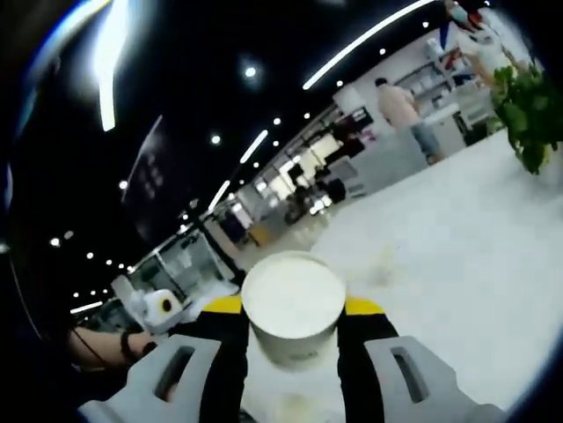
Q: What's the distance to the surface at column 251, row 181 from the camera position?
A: 560.9 cm
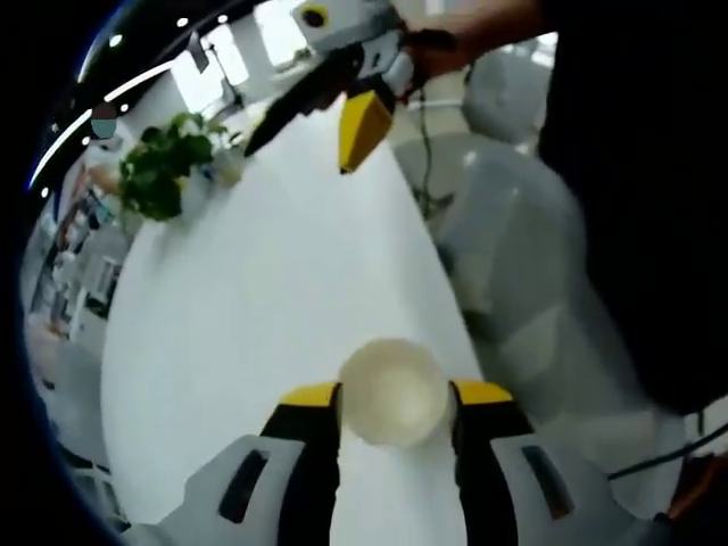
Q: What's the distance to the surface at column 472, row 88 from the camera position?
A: 77.8 cm
